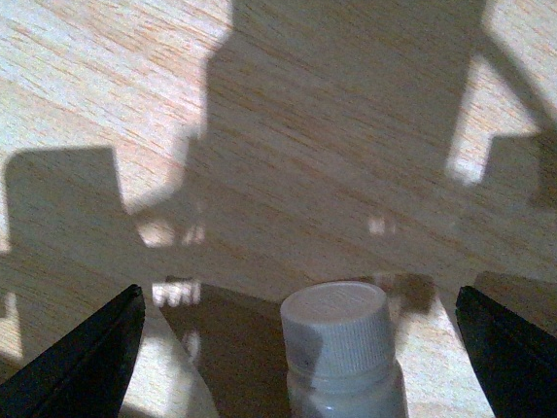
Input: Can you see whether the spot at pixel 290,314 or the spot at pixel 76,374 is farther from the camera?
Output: the spot at pixel 290,314
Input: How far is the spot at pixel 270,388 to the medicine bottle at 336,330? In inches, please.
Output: around 1.7 inches
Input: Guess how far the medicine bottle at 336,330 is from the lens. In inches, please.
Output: around 3.6 inches
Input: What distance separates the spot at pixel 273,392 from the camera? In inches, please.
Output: around 4.8 inches
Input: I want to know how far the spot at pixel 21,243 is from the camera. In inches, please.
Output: around 4.3 inches
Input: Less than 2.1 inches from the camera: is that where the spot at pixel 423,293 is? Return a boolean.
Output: false
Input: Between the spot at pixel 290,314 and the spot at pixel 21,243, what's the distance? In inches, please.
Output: around 3.2 inches
